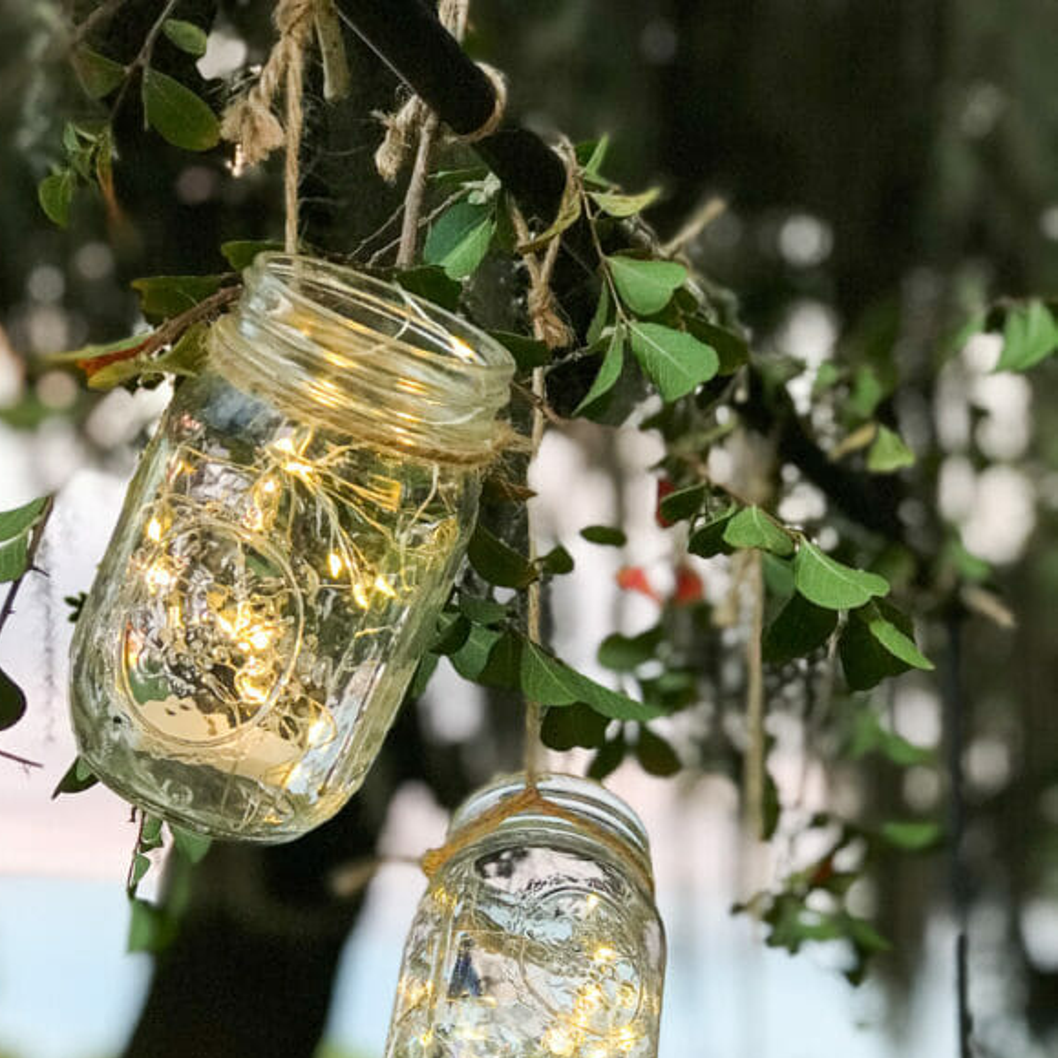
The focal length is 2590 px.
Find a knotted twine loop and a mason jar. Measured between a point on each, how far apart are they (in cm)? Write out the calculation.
Knotted twine loop: at (534, 808), depth ≈ 71.0 cm
Mason jar: at (285, 554), depth ≈ 61.2 cm
Difference across the image ≈ 8.6 cm
Depth difference = 71.0 - 61.2 = 9.8 cm
Distance = √(difference across the image² + depth difference²) = √(8.6² + 9.8²) = 13.0 cm
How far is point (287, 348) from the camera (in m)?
0.582
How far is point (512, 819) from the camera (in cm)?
70.5
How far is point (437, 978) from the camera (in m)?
0.697
